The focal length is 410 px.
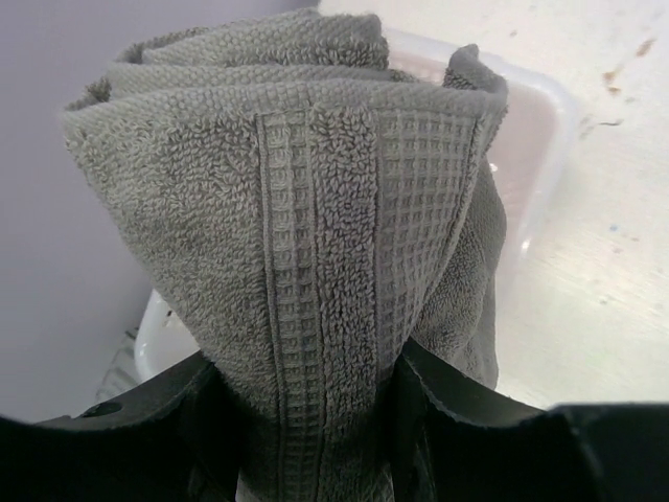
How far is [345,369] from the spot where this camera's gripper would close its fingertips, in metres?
0.06

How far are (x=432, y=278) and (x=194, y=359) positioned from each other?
2.47 inches

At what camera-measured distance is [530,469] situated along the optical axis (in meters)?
0.04

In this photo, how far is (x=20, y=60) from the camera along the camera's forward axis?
26.9 centimetres

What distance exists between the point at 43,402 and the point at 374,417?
49.2 cm

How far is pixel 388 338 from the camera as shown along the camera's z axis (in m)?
0.09

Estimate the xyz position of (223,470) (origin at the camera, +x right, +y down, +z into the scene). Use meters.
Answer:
(-0.028, 0.052, 0.097)

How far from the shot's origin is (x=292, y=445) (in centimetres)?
9.6

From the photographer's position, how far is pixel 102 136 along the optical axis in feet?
0.24

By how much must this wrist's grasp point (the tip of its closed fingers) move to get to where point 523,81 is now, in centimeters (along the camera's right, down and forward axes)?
(13.1, -14.2, 12.5)

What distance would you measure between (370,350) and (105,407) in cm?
5.3

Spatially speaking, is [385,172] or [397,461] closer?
[385,172]

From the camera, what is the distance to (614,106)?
348 millimetres

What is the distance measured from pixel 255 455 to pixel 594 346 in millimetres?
338

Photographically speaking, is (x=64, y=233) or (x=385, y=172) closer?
(x=385, y=172)

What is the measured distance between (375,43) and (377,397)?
7.9cm

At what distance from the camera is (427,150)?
8.2 centimetres

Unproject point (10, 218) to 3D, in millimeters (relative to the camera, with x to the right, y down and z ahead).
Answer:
(-257, -28, 314)

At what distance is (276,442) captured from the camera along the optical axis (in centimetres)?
9.6

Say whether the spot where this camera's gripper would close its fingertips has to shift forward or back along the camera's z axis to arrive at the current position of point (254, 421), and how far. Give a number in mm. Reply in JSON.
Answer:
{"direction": "back", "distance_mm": 52}

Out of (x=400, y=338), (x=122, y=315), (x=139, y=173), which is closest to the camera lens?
(x=139, y=173)

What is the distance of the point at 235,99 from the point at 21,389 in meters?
0.48

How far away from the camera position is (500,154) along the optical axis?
0.36 meters

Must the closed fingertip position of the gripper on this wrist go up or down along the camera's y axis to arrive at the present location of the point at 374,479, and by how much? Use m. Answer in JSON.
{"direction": "down", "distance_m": 0.036}

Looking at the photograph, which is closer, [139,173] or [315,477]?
[139,173]

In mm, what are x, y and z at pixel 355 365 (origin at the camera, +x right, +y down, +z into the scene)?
(3, 25, 92)

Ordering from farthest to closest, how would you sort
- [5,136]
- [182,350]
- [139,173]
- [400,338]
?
1. [182,350]
2. [5,136]
3. [400,338]
4. [139,173]
